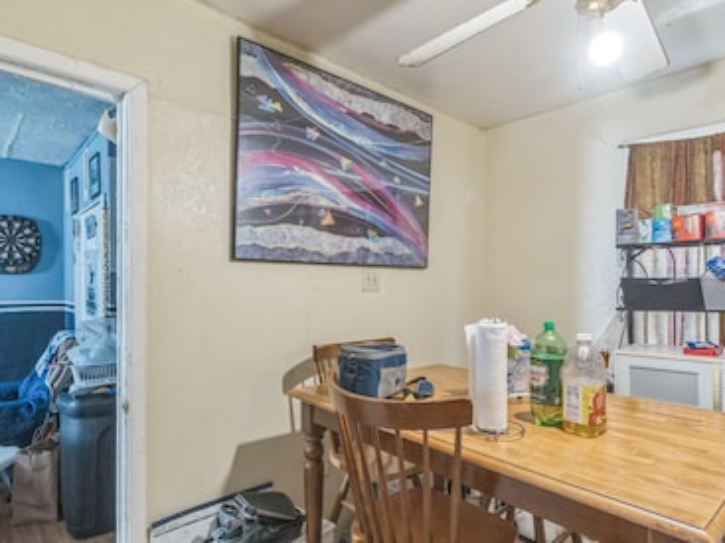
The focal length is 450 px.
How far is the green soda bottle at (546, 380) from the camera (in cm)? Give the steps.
Edge pixels: (551, 320), (543, 426)
Actual size ≈ 31.8 cm
Apparent size = √((551 − 543)² + (426 − 320)²) = 106 px
Depth = focal length × actual size / apparent size = 450 × 31.8 / 106 = 135.0 cm
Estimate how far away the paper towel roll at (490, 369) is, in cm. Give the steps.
Edge pixels: (487, 318), (487, 434)
Actual size ≈ 32.4 cm
Apparent size = 434 − 318 = 116 px
Depth = focal length × actual size / apparent size = 450 × 32.4 / 116 = 125.7 cm
